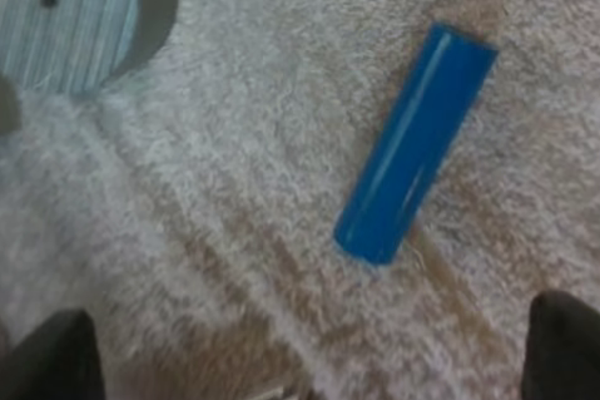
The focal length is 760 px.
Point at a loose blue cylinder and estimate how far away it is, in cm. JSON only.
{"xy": [413, 143], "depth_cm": 19.7}
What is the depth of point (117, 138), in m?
0.23
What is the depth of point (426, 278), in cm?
21.8
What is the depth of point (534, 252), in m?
0.21
